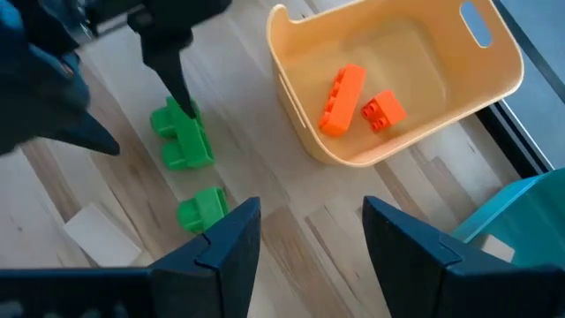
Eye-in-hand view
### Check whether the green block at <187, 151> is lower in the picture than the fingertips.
no

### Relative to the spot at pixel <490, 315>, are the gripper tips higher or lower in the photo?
higher

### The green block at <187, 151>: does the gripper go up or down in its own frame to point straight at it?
down

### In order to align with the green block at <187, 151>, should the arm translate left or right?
left

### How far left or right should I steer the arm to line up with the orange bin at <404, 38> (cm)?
right: 12.4 cm

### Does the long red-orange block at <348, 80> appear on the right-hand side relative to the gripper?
yes

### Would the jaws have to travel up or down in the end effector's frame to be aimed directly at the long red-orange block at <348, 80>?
up

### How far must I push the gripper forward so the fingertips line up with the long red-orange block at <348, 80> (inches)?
7.5 in

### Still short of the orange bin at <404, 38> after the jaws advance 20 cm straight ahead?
yes

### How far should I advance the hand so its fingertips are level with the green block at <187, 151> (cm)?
13.4 cm

